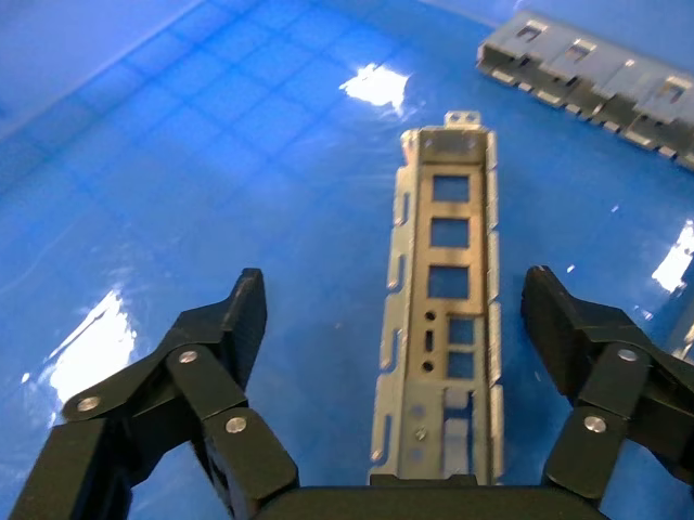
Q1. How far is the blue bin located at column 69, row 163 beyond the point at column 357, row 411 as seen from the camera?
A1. Approx. 0.071 meters

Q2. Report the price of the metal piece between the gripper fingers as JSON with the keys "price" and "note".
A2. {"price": null, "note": "The price can't be told from the photo."}

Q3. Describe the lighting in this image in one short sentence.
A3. Bright light leaves strong white glare spots on the shiny blue surface.

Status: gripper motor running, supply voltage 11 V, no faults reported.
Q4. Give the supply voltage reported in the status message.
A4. 11 V

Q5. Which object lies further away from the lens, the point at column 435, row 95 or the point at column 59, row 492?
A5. The point at column 435, row 95

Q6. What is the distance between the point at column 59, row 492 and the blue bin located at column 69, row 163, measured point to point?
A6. Approx. 0.182 meters

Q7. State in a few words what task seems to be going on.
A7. Picking up a metal bracket

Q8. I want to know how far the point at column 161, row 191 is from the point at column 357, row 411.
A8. Approx. 0.127 meters

